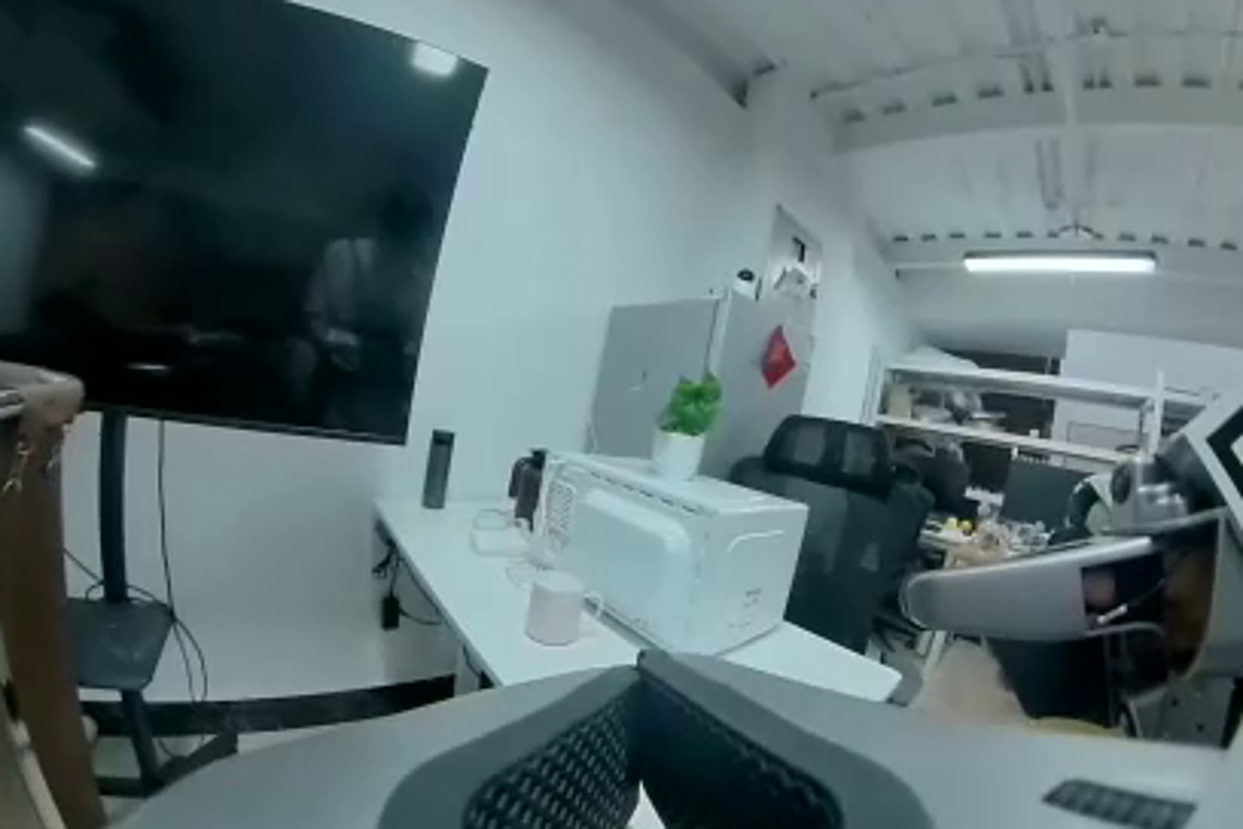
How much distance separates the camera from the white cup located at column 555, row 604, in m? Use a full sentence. The distance from the camera to the white cup located at column 555, row 604 is 0.656 metres.
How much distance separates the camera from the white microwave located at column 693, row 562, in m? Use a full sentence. The distance from the camera to the white microwave located at column 693, row 562 is 0.651 metres.
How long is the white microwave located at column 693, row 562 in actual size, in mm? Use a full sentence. At its longest, the white microwave located at column 693, row 562 measures roughly 491 millimetres.
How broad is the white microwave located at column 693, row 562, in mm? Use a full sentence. The breadth of the white microwave located at column 693, row 562 is about 253 millimetres.
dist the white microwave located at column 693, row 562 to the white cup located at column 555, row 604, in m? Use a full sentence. In the real scene, the white microwave located at column 693, row 562 and the white cup located at column 555, row 604 are separated by 0.213 metres, point to point.
